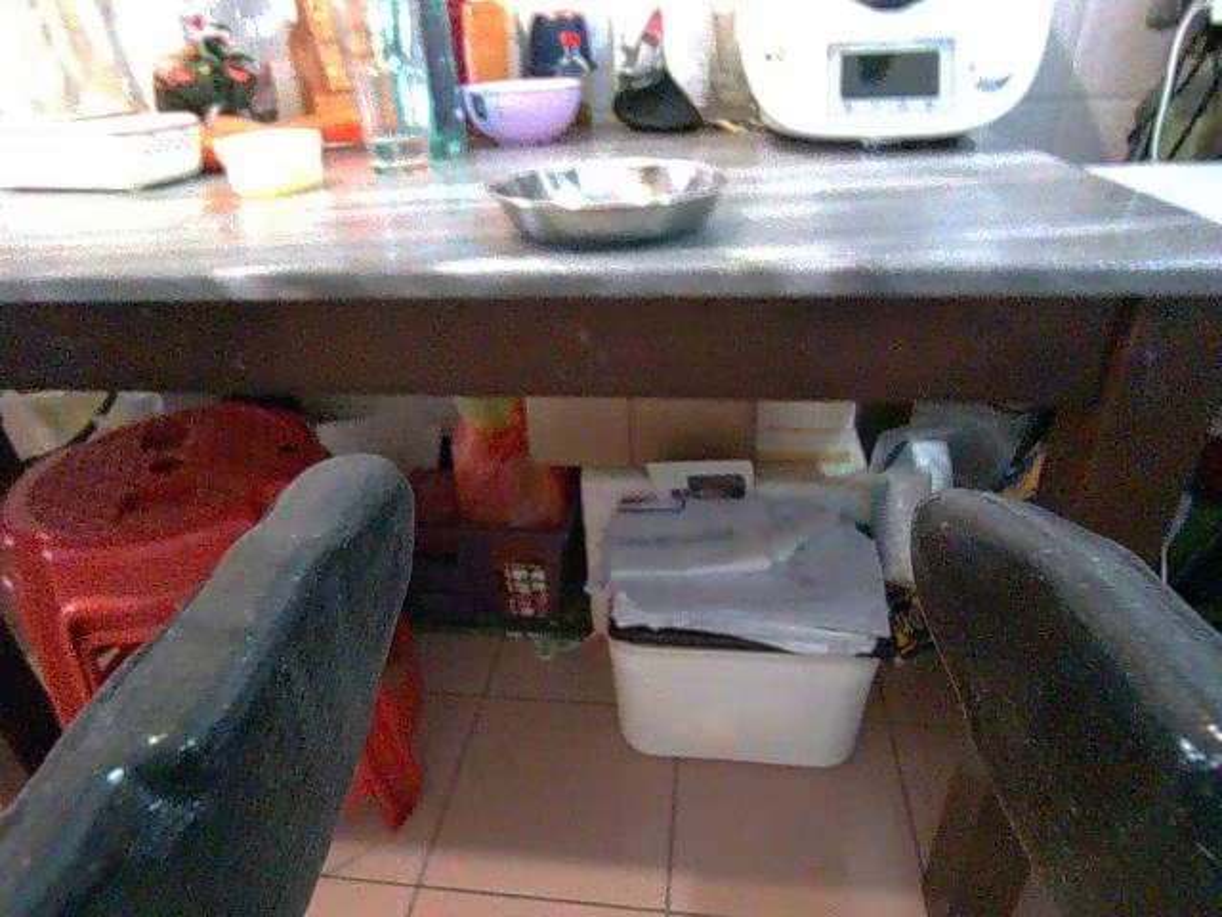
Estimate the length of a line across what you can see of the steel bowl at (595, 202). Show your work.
Physical size ≈ 13.3 cm
Edges: (501, 202), (715, 202)
Apparent size = 715 - 501 = 214 px
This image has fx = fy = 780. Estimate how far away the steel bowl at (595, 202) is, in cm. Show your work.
Distance = focal length × physical size / apparent size = 780 × 13.3 / 214 = 48.5 cm
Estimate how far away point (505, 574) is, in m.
1.179
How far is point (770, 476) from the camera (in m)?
1.045
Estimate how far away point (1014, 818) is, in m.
0.080
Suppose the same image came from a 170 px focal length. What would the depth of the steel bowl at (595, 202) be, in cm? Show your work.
Distance = focal length × physical size / apparent size = 170 × 13.3 / 214 = 10.6 cm
